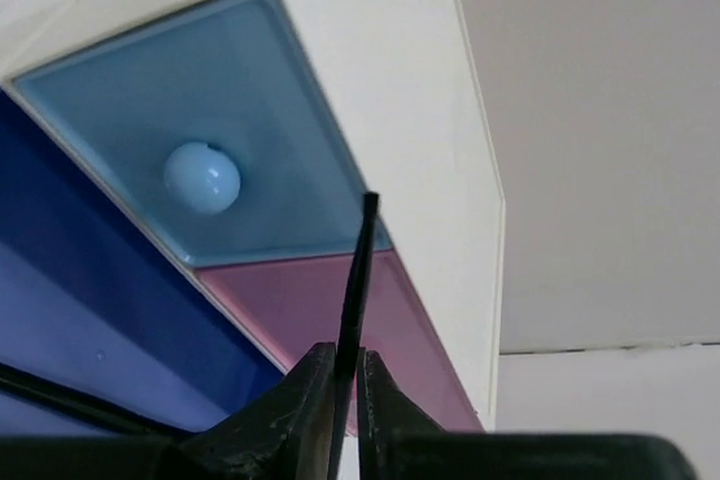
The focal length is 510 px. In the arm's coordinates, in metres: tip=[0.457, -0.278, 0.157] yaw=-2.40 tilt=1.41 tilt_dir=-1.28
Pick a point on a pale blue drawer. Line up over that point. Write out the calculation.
Pale blue drawer: pixel (209, 143)
Spot straight below the gripper: (26, 369)
Error right in the image ≈ -0.043 m, after correcting for the viewing angle (in raw pixels, the point is right of the landing spot)
Error up in the image ≈ 0.050 m
Image right, in the arm's axes = (cos(yaw), sin(yaw)) = (cos(-2.40), sin(-2.40)) = (-0.737, -0.675)
Image up, in the arm's axes = (-sin(yaw), cos(yaw)) = (0.675, -0.737)
Move = error right · image right + error up · image up = -0.043 · (-0.737, -0.675) + 0.050 · (0.675, -0.737) = (0.065, -0.008) m
Goal = tip + move = (0.457, -0.278) + (0.065, -0.008) = (0.522, -0.286) m
Distance to move = √(0.065² + (-0.008)²) = 0.065 m
Lined up already (within 0.02 m)? 0.065 ≥ 0.02, so no
